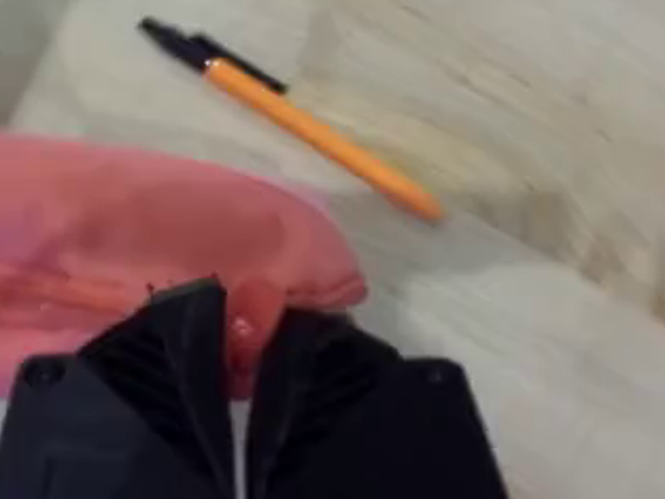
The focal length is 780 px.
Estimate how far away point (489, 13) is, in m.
0.33
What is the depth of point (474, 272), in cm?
33.0
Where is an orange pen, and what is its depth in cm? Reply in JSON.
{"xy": [196, 49], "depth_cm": 31.7}
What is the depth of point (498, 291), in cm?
33.0
